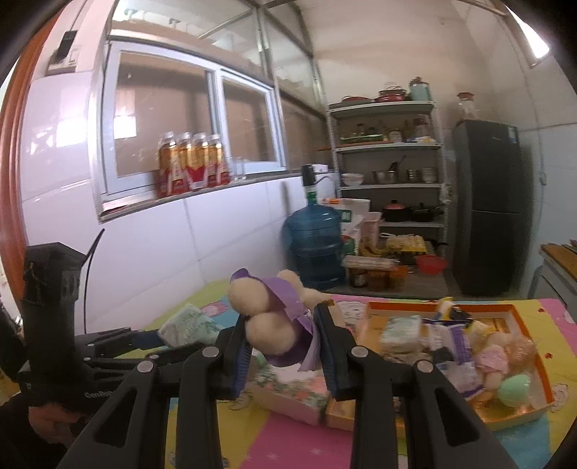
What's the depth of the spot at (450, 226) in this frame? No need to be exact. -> In this image, the depth of the spot at (450, 226) is roughly 1724 mm.
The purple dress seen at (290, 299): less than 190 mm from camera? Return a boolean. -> True
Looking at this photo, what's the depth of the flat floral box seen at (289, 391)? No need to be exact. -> The flat floral box seen at (289, 391) sits 192 mm from the camera.
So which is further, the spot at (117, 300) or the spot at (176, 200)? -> Comparing the spot at (117, 300) with the spot at (176, 200), the object at greater depth is the spot at (176, 200).
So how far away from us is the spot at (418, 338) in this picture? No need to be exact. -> The depth at the spot at (418, 338) is 240 mm.
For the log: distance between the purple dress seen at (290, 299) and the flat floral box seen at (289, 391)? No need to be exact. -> The real-world distance between the purple dress seen at (290, 299) and the flat floral box seen at (289, 391) is approximately 153 mm.
